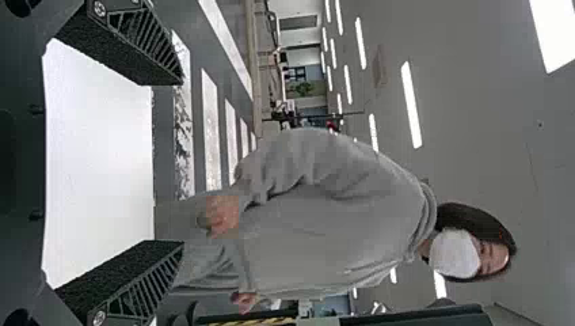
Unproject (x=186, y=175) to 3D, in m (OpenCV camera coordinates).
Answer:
(-0.942, 0.127, 2.623)

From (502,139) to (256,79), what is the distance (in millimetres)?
5344

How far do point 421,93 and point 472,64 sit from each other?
47.32 inches

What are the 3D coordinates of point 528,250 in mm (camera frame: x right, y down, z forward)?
(1807, 680, 2234)

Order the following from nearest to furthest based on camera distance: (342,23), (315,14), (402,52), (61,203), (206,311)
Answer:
(61,203)
(206,311)
(402,52)
(342,23)
(315,14)

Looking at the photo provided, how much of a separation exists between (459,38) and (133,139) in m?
3.286

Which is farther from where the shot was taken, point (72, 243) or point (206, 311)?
point (206, 311)

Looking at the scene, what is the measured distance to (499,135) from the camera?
244.0 centimetres

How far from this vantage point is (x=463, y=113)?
295.2cm

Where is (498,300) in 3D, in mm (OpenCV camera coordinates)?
(1874, 1264, 2652)

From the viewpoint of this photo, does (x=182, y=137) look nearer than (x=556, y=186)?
No

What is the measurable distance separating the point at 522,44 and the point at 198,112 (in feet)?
9.344

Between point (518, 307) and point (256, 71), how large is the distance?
6.107 m

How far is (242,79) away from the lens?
18.725 ft

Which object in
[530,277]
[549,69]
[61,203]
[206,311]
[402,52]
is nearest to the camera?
[61,203]

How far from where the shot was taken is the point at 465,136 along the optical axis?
2.950 metres

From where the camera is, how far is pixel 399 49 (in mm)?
4614

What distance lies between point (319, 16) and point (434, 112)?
9175 millimetres

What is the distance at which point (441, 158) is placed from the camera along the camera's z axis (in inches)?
137.80

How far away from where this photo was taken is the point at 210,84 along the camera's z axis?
363.8 centimetres

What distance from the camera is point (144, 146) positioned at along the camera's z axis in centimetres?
60.6

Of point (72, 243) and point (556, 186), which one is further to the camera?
point (556, 186)

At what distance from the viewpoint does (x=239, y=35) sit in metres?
5.751
